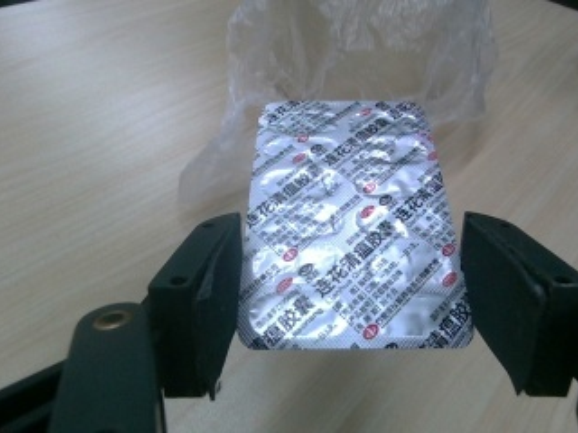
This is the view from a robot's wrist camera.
Prompt: Is the point at column 522, row 282 farther from the camera than the blister pack @ column 351, row 221, or is it the other way around?
Response: The blister pack @ column 351, row 221

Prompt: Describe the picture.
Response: A black gripper's fingers are on either side of a silver foil pack printed with Chinese text, with a clear crumpled plastic bag behind it on a light wood-look table.

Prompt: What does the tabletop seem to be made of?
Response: Light-coloured wood or wood laminate.

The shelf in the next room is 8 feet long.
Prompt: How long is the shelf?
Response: The shelf is 8 feet long.

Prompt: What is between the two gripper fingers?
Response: It is a silver foil blister pack with printed Chinese text.

